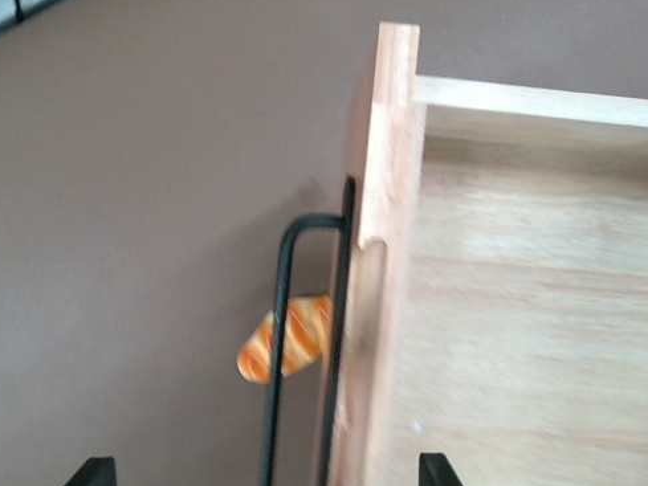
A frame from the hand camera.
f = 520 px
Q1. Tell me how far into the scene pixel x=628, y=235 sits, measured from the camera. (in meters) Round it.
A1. Roughly 0.34 m

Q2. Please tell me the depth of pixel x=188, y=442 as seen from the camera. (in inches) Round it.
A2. Roughly 21 in

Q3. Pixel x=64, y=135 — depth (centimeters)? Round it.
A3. Roughly 51 cm

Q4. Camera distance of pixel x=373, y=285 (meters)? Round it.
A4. Roughly 0.23 m

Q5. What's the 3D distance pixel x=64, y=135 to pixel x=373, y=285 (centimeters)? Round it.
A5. Roughly 41 cm

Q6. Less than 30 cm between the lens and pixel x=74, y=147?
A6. No

